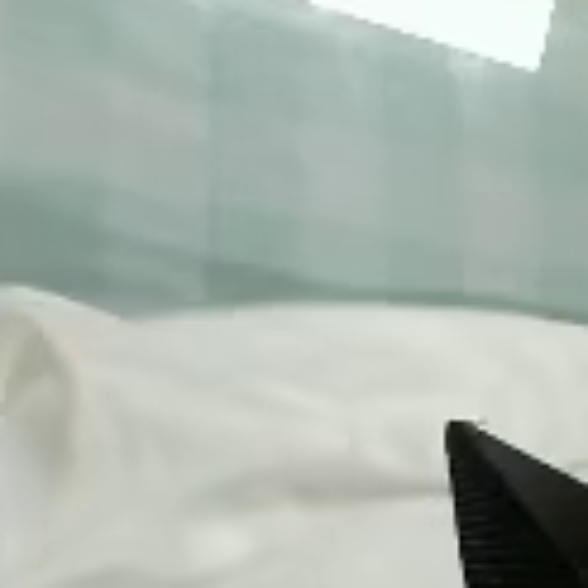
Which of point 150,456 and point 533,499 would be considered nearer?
point 533,499

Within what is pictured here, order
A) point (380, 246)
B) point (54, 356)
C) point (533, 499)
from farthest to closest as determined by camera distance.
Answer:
point (380, 246)
point (54, 356)
point (533, 499)

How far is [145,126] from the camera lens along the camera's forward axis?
0.388m

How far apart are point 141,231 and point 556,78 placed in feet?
0.710

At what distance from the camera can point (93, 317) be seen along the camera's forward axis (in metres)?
0.362

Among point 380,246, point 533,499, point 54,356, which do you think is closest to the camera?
point 533,499

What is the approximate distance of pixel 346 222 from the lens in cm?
42.6

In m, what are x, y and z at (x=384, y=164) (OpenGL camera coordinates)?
(0.035, 0.049, -0.441)

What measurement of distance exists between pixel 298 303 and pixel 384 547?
9.1 centimetres

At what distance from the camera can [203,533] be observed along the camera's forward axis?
37.2 cm

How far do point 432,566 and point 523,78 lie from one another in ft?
0.684

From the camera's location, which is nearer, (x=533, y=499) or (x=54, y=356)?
(x=533, y=499)

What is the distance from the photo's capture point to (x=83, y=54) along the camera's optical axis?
38.0 cm

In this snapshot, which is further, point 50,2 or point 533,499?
point 50,2

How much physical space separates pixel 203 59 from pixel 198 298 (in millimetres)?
87

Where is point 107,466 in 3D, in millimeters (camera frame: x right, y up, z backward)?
(-58, -53, -355)

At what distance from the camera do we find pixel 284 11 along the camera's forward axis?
42.8 centimetres

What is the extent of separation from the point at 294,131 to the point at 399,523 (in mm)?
146

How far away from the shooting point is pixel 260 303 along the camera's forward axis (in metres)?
0.399

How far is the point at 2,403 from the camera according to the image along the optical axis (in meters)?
0.342

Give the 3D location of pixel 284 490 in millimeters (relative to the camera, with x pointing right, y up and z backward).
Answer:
(-3, -66, -386)

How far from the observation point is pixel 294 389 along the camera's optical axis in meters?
0.393

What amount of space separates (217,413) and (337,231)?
0.287 ft
